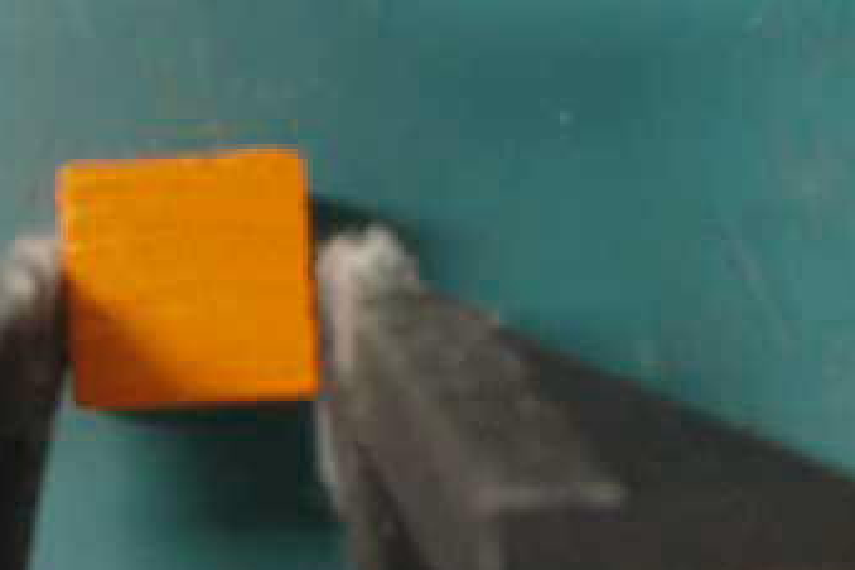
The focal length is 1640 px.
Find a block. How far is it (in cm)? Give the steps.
Pixel: (190, 276)
Endpoints: (67, 292), (311, 273)
Apparent size = sqrt((311 - 67)^2 + (292 - 273)^2) = 245 px
Actual size: about 2.3 cm
Depth = focal length * actual size / apparent size = 1640 * 2.3 / 245 = 15.4 cm
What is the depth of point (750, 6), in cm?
18.8
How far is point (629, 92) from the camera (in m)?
0.19
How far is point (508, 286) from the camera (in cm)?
18.2
